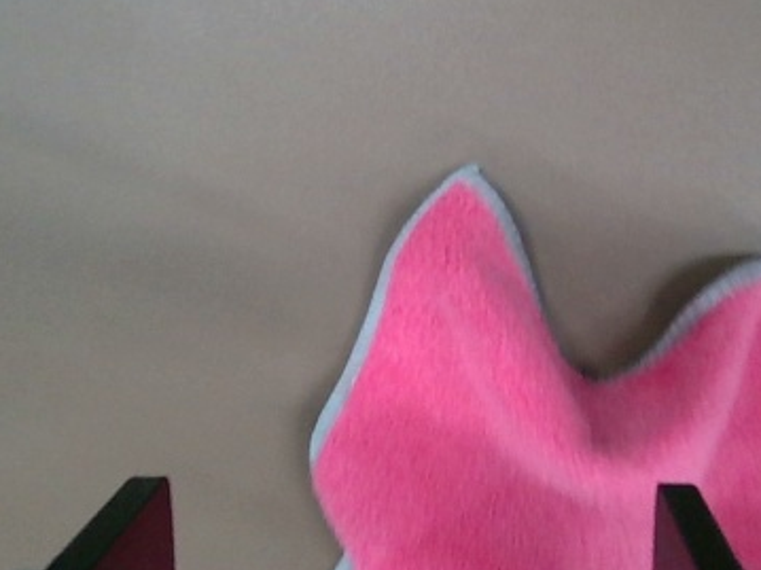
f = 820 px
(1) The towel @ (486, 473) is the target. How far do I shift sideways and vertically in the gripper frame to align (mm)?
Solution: 15 mm to the right, 41 mm down
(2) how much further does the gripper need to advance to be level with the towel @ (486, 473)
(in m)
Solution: 0.099 m
